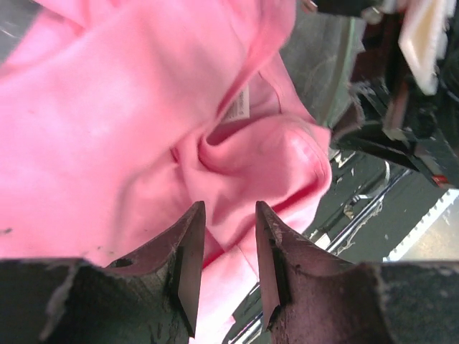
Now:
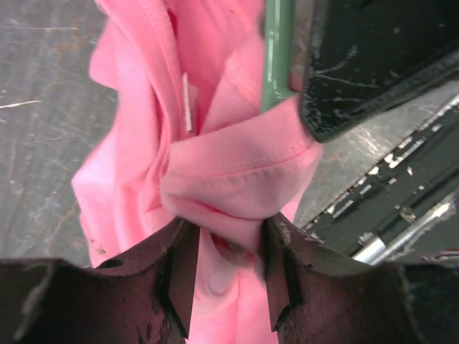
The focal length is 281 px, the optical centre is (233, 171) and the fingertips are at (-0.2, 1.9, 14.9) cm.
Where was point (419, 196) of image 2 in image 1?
[357, 194]
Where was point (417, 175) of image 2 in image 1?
[357, 176]
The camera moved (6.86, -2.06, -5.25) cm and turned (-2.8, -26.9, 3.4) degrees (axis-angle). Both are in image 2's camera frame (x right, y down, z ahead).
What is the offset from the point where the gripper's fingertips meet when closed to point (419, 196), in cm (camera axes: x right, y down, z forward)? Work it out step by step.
Match in image 1: (357, 194)
Lens distortion: small
Corrected for the turn = (357, 194) rotated by (2.8, 26.9, -3.4) degrees = (577, 171)
Disparity in x = 577 − 419 = 158 px
Pixels from centre = 577 − 233 = 344 px
Depth = (focal length × move right − pixels from centre × move ahead) ÷ disparity = (281 × 6.86 − 344 × (-5.25)) ÷ 158 = (1927.66 − (-1806)) ÷ 158 = 3733.66 ÷ 158 = 23.6 cm
Right of the camera = (x − centre x) × depth ÷ focal length = (419 − 233) × 23.6 ÷ 281 = 15.6 cm
Down from the camera = (y − centre y) × depth ÷ focal length = (196 − 171) × 23.6 ÷ 281 = 2.1 cm
From the fingertips = (right, down, depth) − fingertips = (15.6, 2.1, 23.6) − (-0.2, 1.9, 14.9) = (15.8, 0.2, 8.7) cm
Would closing now pinch that exact spot? no
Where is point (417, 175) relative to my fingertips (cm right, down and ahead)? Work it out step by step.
Match in image 1: (357, 176)
Lens distortion: small
Corrected for the turn = (357, 176) rotated by (2.8, 26.9, -3.4) degrees = (576, 145)
Disparity in x = 576 − 417 = 159 px
Pixels from centre = 576 − 233 = 343 px
Depth = (focal length × move right − pixels from centre × move ahead) ÷ disparity = (281 × 6.86 − 343 × (-5.25)) ÷ 159 = (1927.66 − (-1800.75)) ÷ 159 = 3728.41 ÷ 159 = 23.4 cm
Right of the camera ≈ 15.5 cm
Down from the camera ≈ 0.4 cm
From the fingertips = (right, down, depth) − fingertips = (15.5, 0.4, 23.4) − (-0.2, 1.9, 14.9) = (15.7, -1.5, 8.5) cm
Would closing now pinch that exact spot? no
